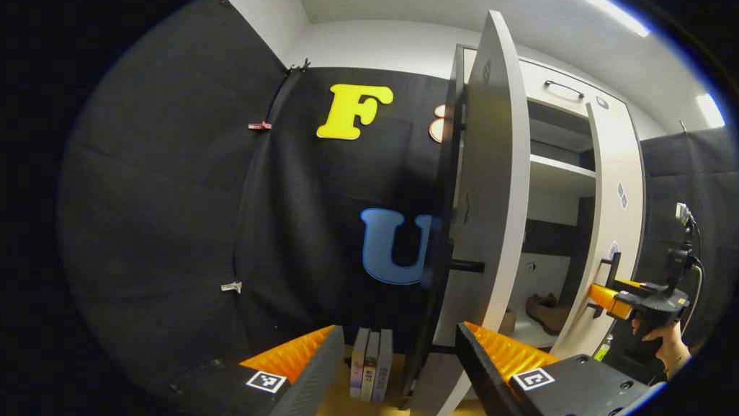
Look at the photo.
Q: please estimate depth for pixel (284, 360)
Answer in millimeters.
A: Depth: 88 millimeters.
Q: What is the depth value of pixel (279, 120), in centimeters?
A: Approximately 91.5 centimeters.
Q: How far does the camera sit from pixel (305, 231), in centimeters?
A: About 90.2 centimeters from the camera.
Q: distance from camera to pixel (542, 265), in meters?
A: Estimated at 0.559 meters.
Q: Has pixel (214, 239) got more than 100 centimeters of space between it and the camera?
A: No
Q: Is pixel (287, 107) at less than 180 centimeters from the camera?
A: Yes
